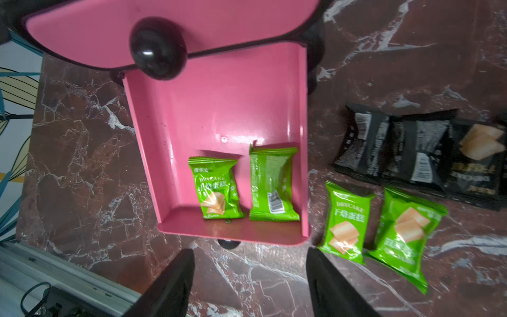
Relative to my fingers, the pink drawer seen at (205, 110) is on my left.
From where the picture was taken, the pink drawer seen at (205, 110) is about 19.7 centimetres away.
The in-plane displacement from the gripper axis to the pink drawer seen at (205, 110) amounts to 5.0 centimetres to the left and 4.2 centimetres up.
